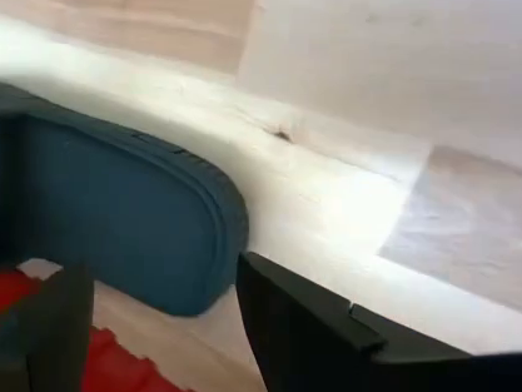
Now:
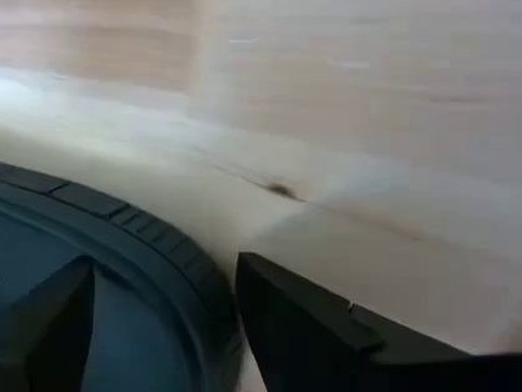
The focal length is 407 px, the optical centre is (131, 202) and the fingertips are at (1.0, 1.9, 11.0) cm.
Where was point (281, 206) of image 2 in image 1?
[282, 146]
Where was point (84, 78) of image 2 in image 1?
[169, 61]
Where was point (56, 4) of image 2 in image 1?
[157, 11]
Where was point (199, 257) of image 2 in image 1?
[229, 183]
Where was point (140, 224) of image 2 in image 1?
[196, 160]
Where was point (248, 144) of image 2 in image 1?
[267, 106]
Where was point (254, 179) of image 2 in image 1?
[268, 128]
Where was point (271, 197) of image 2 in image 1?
[275, 140]
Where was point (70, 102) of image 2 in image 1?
[158, 76]
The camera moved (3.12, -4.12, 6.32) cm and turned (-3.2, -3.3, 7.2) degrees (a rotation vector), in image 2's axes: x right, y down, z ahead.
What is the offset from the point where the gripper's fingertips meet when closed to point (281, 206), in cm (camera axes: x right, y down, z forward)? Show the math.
Same point in image 1: (282, 146)
Lens distortion: small
Without the rotation = (282, 146) rotated by (3.2, 3.3, -7.2) degrees = (301, 100)
Parallax in y = 100 - 206 = -106 px
Pixels from centre = 100 - 202 = -102 px
Depth = (focal length * move down - pixels from centre * move ahead) / parallax = (407 * (-4.12) - (-102) * 6.32) / (-106) = (-1676.84 - (-644.64)) / (-106) = -1032.2 / (-106) = 9.7 cm
Right of the camera = (x - centre x) * depth / focal length = (281 - 131) * 9.7 / 407 = 3.6 cm
Down from the camera = (y - centre y) * depth / focal length = (206 - 202) * 9.7 / 407 = 0.1 cm
Offset = (right, down, depth) - fingertips = (3.6, 0.1, 9.7) - (1.0, 1.9, 11.0) = (2.6, -1.8, -1.3) cm
Is that point where the fingertips would close? no
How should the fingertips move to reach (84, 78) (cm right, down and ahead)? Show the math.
Same point in image 1: (169, 61)
Lens distortion: small
Without the rotation = (169, 61) rotated by (3.2, 3.3, -7.2) degrees = (174, 29)
Parallax in x = 174 - 84 = 90 px
Pixels from centre = 174 - 131 = 43 px
Depth = (focal length * move right - pixels from centre * move ahead) / parallax = (407 * 3.12 - 43 * 6.32) / 90 = (1269.84 - 271.76) / 90 = 998.08 / 90 = 11.1 cm
Right of the camera = (x - centre x) * depth / focal length = (84 - 131) * 11.1 / 407 = -1.3 cm
Down from the camera = (y - centre y) * depth / focal length = (78 - 202) * 11.1 / 407 = -3.4 cm
Offset = (right, down, depth) - fingertips = (-1.3, -3.4, 11.1) - (1.0, 1.9, 11.0) = (-2.3, -5.3, 0.1) cm
Is that point where the fingertips would close? no
